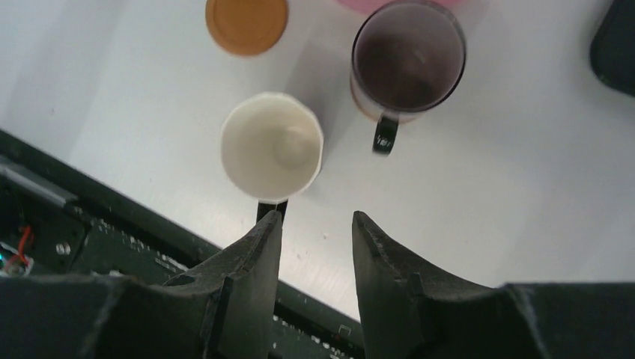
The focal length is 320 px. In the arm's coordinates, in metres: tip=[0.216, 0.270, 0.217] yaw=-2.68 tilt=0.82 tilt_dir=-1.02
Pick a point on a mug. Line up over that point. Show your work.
Mug: at (409, 46)
Where the gripper would land: (335, 180)
Offset right in the picture ~ 0.073 m
Offset up in the picture ~ 0.136 m
Picture right, in the arm's axes = (cos(yaw), sin(yaw)) = (cos(-2.68), sin(-2.68)) = (-0.895, -0.445)
Picture up, in the arm's axes = (-sin(yaw), cos(yaw)) = (0.445, -0.895)
Move = offset right * picture right + offset up * picture up = 0.073 * (-0.895, -0.445) + 0.136 * (0.445, -0.895) = (-0.005, -0.154) m
Goal = tip + move = (0.216, 0.270) + (-0.005, -0.154) = (0.211, 0.116) m
Length of the move = sqrt((-0.005)**2 + (-0.154)**2) = 0.154 m
Already lined up (within 0.02 m)? 0.154 >= 0.02, so no
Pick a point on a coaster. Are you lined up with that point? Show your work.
Coaster: at (245, 22)
Where the gripper would land: (335, 180)
Offset right in the picture ~ -0.098 m
Offset up in the picture ~ 0.174 m
Picture right, in the arm's axes = (cos(yaw), sin(yaw)) = (cos(-2.68), sin(-2.68)) = (-0.895, -0.445)
Picture up, in the arm's axes = (-sin(yaw), cos(yaw)) = (0.445, -0.895)
Move = offset right * picture right + offset up * picture up = -0.098 * (-0.895, -0.445) + 0.174 * (0.445, -0.895) = (0.165, -0.112) m
Goal = tip + move = (0.216, 0.270) + (0.165, -0.112) = (0.381, 0.158) m
Length of the move = sqrt(0.165**2 + (-0.112)**2) = 0.199 m
Lined up (within 0.02 m)? 0.199 >= 0.02, so no
